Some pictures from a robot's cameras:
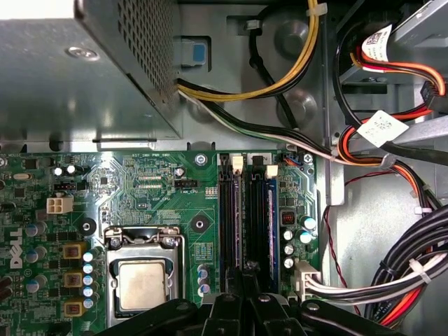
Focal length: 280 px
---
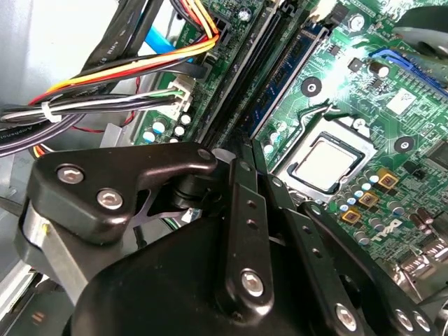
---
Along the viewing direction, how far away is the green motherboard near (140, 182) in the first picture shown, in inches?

approx. 7.3 inches

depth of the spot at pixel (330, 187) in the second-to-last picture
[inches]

approx. 7.7 inches

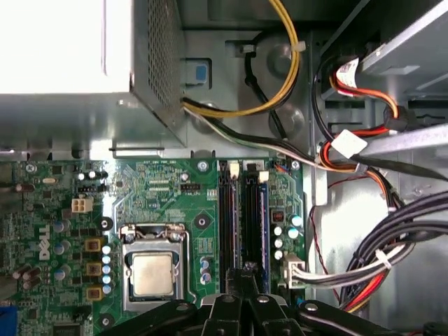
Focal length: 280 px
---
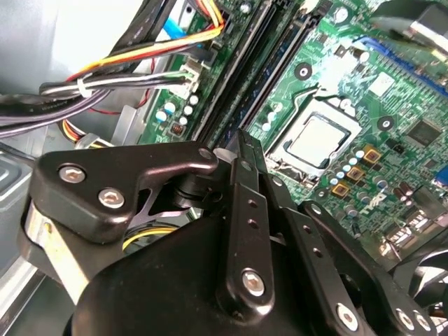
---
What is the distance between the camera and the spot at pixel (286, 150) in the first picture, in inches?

approx. 7.5 inches

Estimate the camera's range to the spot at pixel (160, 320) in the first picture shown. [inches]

approx. 3.7 inches

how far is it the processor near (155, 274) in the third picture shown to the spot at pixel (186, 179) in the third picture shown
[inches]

approx. 3.0 inches

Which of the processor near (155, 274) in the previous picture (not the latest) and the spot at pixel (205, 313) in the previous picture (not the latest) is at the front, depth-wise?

the spot at pixel (205, 313) in the previous picture (not the latest)

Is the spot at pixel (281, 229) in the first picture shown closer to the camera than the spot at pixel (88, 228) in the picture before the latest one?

yes

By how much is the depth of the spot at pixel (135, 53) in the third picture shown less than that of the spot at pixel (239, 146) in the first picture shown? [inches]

4.7 inches

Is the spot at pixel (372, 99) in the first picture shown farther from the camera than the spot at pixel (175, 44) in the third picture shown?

yes

